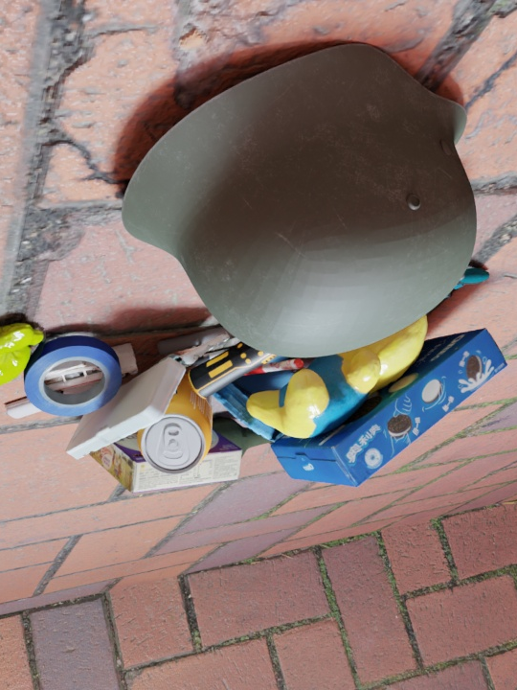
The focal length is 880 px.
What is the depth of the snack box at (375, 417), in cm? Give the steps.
Edge pixels: (290, 477), (496, 344)
Physical size across the view ≈ 29.0 cm
Size in pixels = √((496 - 290)² + (477 - 344)²) = 245 px
Depth = focal length × physical size / size in pixels = 880 × 29.0 / 245 = 104.2 cm
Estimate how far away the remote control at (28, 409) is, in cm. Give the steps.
Edge pixels: (6, 414), (98, 383)
Physical size across the view ≈ 10.9 cm
Size in pixels = √((98 - 6)² + (414 - 383)²) = 97 px
Depth = focal length × physical size / size in pixels = 880 × 10.9 / 97 = 98.9 cm
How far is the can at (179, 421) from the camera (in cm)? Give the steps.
Edge pixels: (207, 399), (152, 466)
Physical size across the view ≈ 9.6 cm
Size in pixels = √((207 - 152)² + (466 - 399)²) = 87 px
Depth = focal length × physical size / size in pixels = 880 × 9.6 / 87 = 97.1 cm
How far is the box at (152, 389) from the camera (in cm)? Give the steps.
Edge pixels: (68, 454), (237, 340)
Physical size across the view ≈ 21.3 cm
Size in pixels = √((237 - 68)² + (454 - 340)²) = 204 px
Depth = focal length × physical size / size in pixels = 880 × 21.3 / 204 = 91.9 cm
